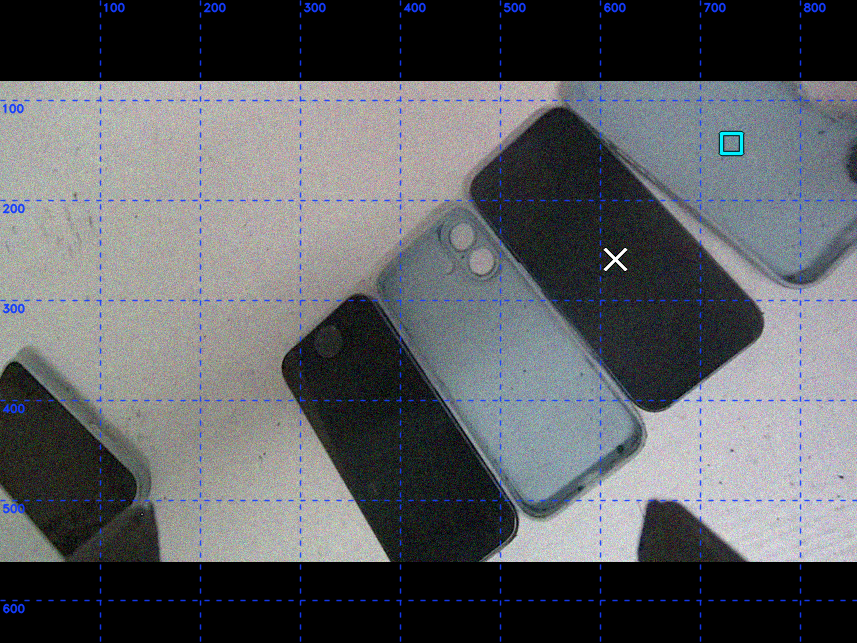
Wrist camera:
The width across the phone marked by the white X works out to 72 mm.
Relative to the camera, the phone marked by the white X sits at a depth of 257 mm.
